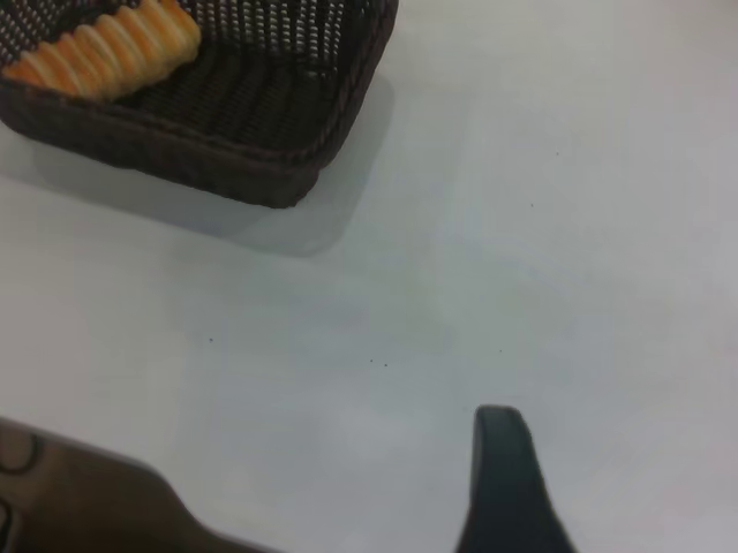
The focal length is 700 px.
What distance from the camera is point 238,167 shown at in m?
0.428

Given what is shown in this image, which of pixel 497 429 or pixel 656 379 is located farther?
pixel 656 379

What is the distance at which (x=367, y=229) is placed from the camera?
1.687 ft

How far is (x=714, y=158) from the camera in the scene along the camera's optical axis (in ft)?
1.844

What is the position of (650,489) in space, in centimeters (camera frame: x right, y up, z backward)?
(17.6, -12.6, -43.2)

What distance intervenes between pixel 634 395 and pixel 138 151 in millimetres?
361

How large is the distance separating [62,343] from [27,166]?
15.2 cm

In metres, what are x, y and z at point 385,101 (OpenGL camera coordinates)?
(0.019, 0.148, -0.577)

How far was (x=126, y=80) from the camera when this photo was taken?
528 mm

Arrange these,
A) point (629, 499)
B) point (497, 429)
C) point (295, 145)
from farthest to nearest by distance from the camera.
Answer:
1. point (295, 145)
2. point (629, 499)
3. point (497, 429)

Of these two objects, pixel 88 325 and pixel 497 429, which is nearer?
pixel 497 429

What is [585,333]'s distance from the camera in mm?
482

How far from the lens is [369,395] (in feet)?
1.486

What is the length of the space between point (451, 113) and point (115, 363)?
0.323m

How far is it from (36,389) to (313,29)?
1.084ft

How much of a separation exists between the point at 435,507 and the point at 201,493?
0.139 meters

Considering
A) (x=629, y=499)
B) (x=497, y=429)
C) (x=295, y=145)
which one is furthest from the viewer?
(x=295, y=145)

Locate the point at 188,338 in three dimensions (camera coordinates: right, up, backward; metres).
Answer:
(-0.115, -0.037, -0.466)

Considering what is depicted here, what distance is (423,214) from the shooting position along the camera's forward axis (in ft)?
1.717

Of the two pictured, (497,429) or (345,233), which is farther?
(345,233)

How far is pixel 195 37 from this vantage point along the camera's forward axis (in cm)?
55.4

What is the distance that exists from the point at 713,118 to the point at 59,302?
0.526 m

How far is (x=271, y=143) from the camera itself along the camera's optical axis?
1.759 ft
